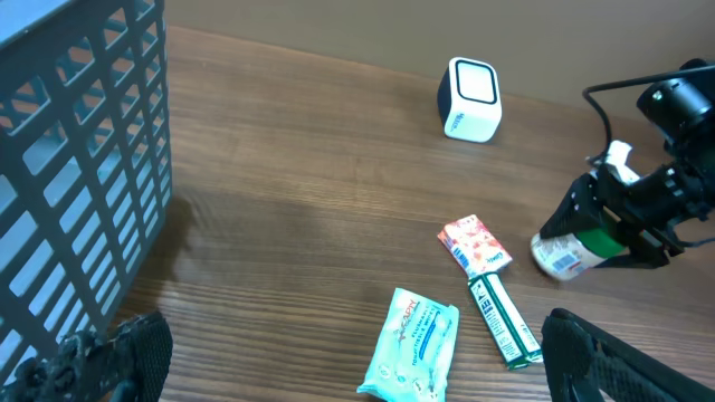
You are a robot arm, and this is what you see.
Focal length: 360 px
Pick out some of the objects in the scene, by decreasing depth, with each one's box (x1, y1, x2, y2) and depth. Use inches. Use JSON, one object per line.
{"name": "white black cube", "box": [437, 57, 502, 142], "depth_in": 22.8}
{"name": "pink snack packet", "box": [437, 214, 513, 280], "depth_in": 16.6}
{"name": "light blue plastic packet", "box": [356, 288, 459, 402], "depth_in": 12.6}
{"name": "gray plastic basket", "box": [0, 0, 172, 384], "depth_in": 7.8}

